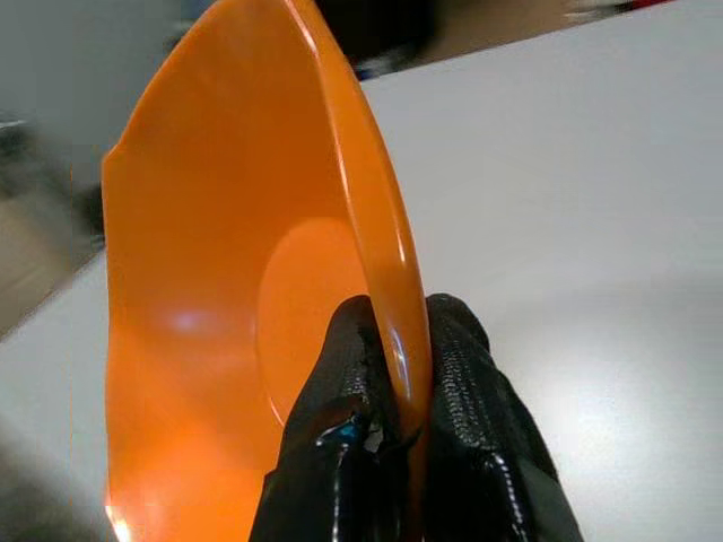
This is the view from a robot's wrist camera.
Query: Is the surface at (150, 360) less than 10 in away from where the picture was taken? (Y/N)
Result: Y
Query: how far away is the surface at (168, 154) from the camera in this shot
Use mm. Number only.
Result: 174
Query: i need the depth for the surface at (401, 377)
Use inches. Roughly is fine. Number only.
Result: 3
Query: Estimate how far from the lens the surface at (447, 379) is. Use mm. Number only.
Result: 65
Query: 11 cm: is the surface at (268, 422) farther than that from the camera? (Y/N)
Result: Y
